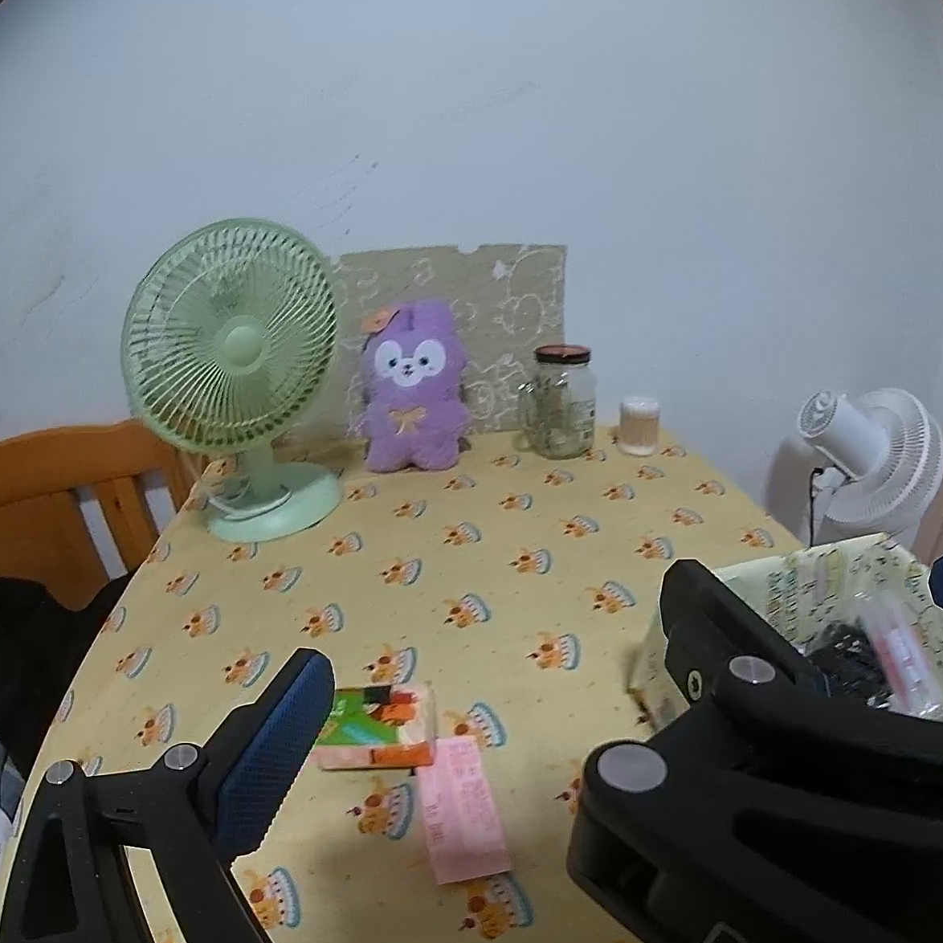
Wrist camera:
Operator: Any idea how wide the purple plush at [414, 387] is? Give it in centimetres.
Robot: About 12.5 cm
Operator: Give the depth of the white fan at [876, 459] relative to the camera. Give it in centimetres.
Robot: About 68.5 cm
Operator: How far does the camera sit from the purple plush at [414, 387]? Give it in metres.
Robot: About 0.583 m
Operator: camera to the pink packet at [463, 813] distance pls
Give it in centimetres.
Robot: About 22.7 cm
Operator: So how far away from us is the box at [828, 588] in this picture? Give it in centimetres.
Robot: About 29.2 cm
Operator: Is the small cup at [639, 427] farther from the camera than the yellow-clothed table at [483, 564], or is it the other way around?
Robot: The small cup
